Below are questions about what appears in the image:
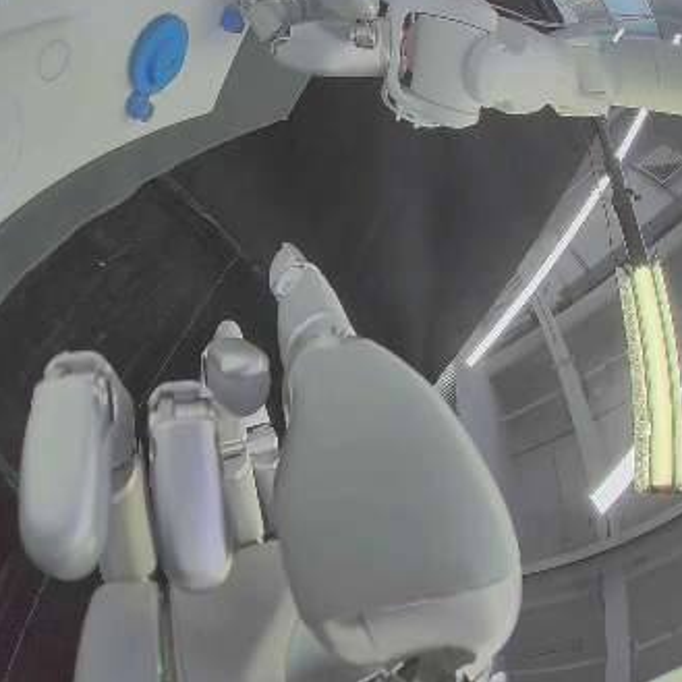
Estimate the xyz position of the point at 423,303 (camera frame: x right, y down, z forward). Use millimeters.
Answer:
(386, -141, 1277)

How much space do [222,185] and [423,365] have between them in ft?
3.78

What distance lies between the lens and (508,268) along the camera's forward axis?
123.4 centimetres

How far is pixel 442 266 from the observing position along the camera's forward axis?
3.938 feet

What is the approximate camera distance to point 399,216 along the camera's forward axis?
1079mm

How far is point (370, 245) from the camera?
3.670 feet

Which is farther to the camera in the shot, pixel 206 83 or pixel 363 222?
pixel 363 222

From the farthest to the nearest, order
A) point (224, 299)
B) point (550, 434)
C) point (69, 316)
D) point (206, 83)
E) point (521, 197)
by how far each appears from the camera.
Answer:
1. point (550, 434)
2. point (521, 197)
3. point (224, 299)
4. point (69, 316)
5. point (206, 83)

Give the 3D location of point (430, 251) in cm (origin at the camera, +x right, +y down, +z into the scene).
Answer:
(38.5, -30.9, 116.4)

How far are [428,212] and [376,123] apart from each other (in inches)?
13.82

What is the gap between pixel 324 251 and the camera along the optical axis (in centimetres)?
110.2

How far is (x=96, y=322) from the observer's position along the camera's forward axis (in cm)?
59.1

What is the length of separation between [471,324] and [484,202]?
493 mm

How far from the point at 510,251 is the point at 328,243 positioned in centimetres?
87.2

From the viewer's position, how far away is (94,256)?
0.59 m

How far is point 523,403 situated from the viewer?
253.9 cm

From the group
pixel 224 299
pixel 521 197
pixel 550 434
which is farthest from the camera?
pixel 550 434

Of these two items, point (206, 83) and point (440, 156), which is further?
point (440, 156)

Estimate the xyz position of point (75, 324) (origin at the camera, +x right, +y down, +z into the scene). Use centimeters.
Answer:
(-71.8, -5.4, 54.7)

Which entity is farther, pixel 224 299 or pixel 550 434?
pixel 550 434

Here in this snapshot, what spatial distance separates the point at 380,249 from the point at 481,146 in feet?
1.82

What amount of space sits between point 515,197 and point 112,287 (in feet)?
5.09

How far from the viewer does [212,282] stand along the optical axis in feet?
2.88
